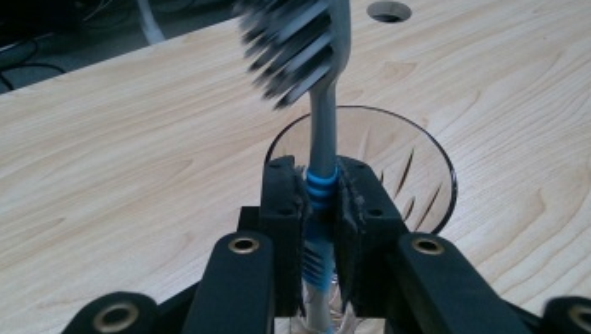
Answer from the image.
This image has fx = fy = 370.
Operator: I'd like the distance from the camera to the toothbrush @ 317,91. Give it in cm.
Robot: 8.5 cm
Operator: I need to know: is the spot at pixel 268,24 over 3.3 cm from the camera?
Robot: yes
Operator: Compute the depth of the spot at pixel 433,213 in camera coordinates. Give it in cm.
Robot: 16.0 cm
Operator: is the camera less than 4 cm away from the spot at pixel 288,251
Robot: no
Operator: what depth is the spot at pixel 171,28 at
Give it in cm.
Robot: 162.3 cm
